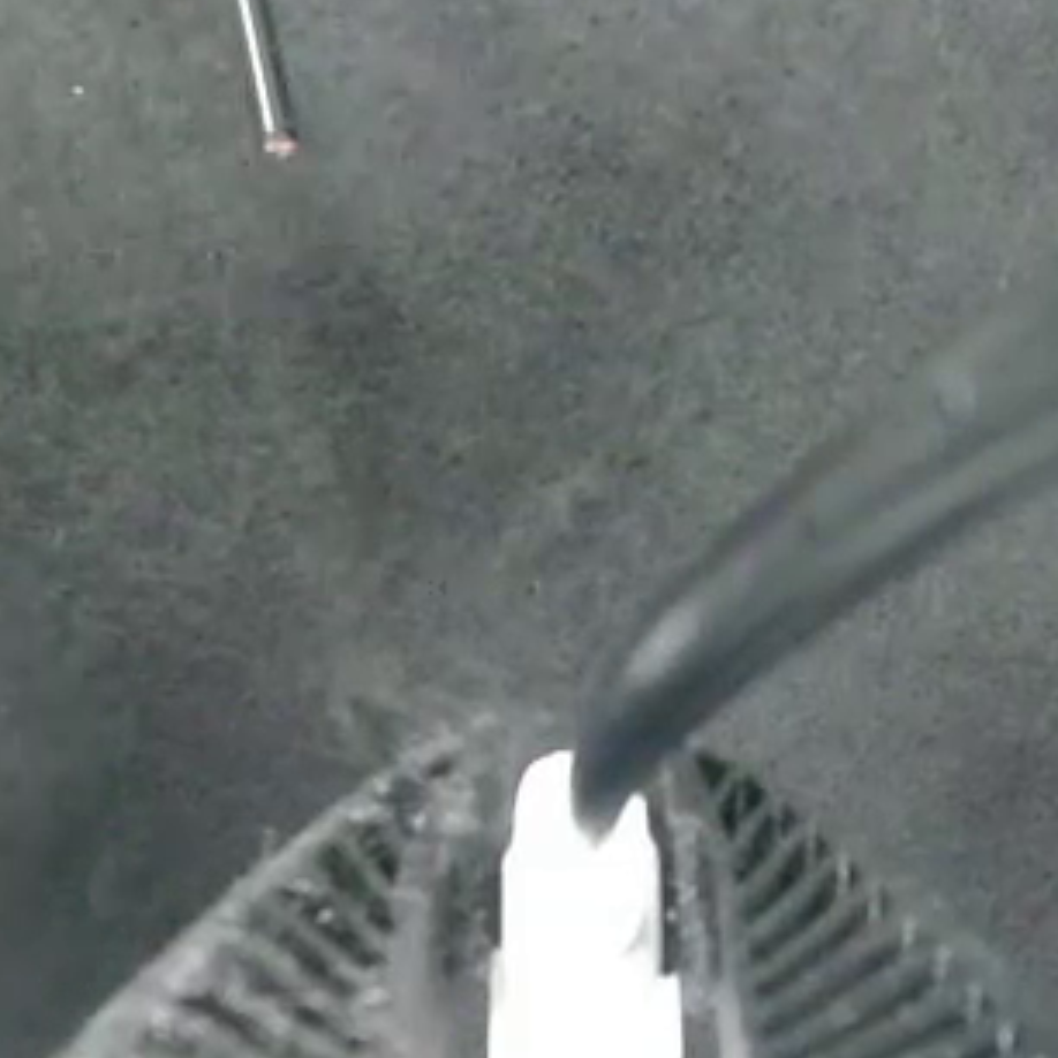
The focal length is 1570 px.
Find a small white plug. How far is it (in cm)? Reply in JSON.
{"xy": [579, 959], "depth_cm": 11.7}
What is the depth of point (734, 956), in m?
0.10
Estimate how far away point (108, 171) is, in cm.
21.1
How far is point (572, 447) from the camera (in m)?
0.22
